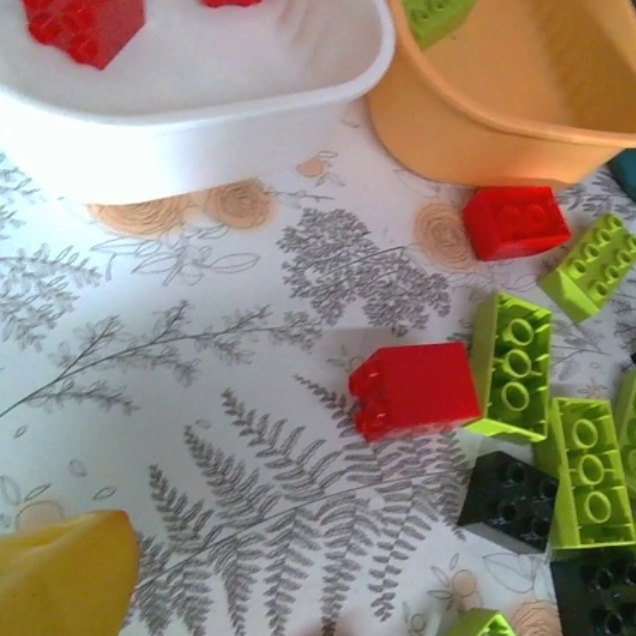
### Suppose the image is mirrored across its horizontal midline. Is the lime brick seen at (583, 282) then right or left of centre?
Right.

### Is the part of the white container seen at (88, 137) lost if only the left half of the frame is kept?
No.

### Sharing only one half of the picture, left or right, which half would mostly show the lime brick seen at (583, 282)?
Right.

